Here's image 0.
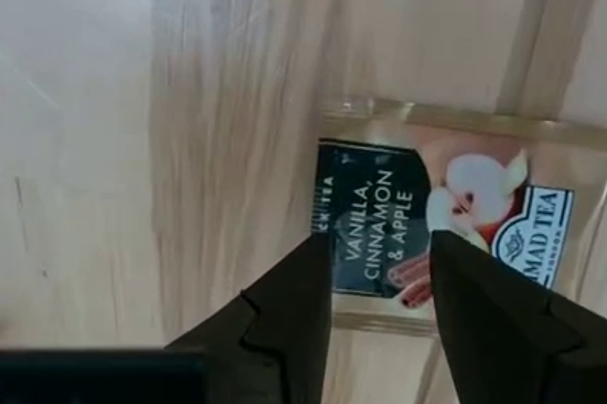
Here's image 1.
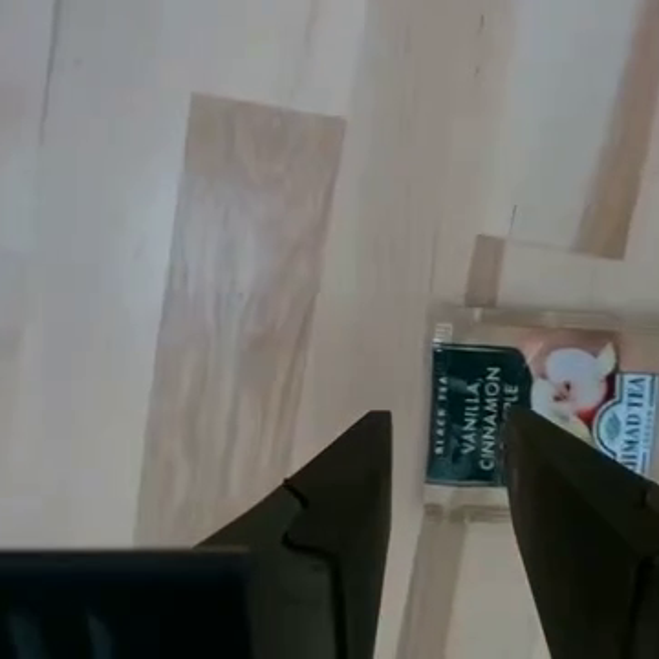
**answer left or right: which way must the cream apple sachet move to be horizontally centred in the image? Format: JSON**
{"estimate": "left"}

